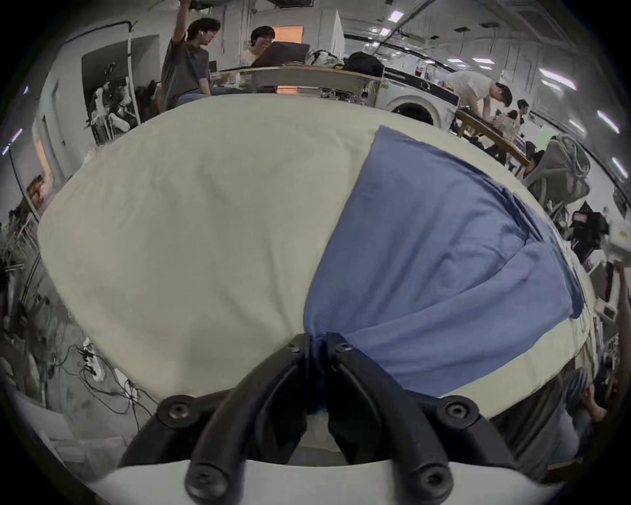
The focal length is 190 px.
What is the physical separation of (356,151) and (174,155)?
0.919 ft

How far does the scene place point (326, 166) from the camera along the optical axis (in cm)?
20.8

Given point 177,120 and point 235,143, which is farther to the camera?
point 177,120

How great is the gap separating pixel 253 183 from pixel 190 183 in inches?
3.09

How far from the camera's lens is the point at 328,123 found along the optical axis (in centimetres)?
32.6

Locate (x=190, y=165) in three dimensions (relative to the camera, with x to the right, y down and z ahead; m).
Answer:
(-0.162, -0.113, 0.190)

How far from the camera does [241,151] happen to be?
214 mm

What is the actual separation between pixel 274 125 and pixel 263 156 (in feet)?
0.49

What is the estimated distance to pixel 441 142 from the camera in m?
0.45

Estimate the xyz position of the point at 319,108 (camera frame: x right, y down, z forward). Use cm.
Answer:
(1.3, -43.2, 45.3)

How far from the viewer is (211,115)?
0.35 m

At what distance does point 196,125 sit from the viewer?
298 mm

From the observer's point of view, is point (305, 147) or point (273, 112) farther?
point (273, 112)

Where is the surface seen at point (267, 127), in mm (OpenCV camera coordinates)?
(-87, -227, 282)

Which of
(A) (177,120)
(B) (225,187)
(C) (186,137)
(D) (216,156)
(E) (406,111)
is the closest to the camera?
(B) (225,187)

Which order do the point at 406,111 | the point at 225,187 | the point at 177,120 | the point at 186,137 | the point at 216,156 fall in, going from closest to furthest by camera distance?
the point at 225,187, the point at 216,156, the point at 186,137, the point at 177,120, the point at 406,111

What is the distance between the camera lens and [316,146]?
237 mm

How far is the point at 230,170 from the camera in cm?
18.5

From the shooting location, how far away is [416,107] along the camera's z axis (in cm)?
90.7

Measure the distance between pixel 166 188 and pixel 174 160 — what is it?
0.08m

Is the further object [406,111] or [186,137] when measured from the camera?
[406,111]

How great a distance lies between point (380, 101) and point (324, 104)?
741 mm

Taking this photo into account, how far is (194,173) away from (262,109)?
1.152 ft
